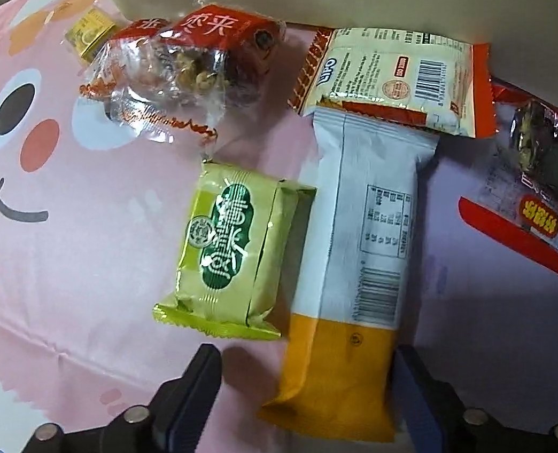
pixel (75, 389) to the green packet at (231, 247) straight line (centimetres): 10.7
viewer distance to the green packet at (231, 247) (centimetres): 11.2
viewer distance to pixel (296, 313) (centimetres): 11.2
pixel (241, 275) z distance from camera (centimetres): 11.1
